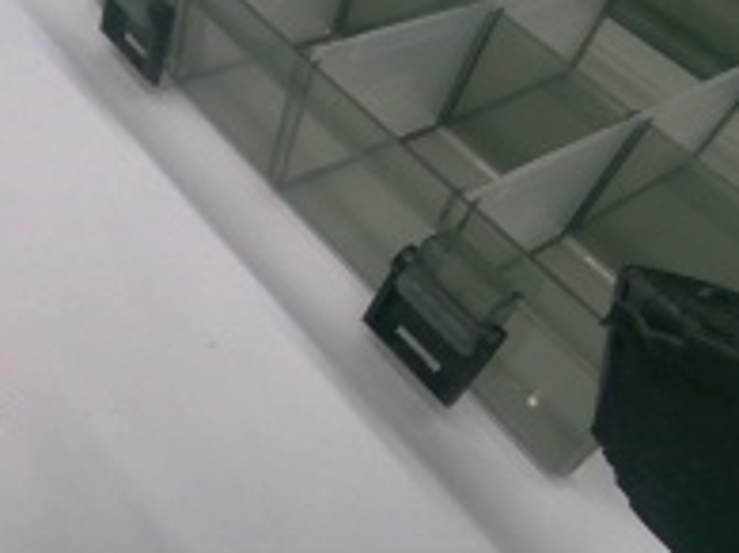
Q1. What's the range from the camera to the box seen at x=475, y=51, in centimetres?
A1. 22.8 cm

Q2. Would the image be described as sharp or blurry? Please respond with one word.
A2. Blurry

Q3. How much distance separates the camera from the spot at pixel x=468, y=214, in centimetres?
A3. 16.4 cm

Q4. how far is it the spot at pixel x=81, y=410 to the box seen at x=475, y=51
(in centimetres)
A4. 14.1 cm

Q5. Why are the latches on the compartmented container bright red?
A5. The latches are not bright red; they are black.

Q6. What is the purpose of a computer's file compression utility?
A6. It reduces the size of files so that they occupy less storage space and can be transferred more quickly.

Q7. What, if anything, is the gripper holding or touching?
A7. The dark gripper part at the right edge does not visibly hold anything, although it overlaps the corner of the container in view, so contact cannot be confirmed.

